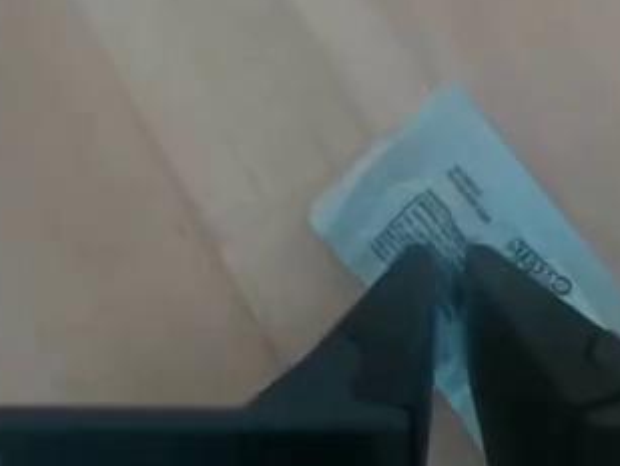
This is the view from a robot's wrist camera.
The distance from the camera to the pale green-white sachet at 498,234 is 101 mm.
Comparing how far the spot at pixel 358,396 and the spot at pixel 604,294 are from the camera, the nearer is the spot at pixel 358,396.
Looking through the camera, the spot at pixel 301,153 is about 107 mm away.
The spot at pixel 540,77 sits 103 mm from the camera.
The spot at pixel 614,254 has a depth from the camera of 100 mm.
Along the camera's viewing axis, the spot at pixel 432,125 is 104 mm out.
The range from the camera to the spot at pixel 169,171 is 110 mm.
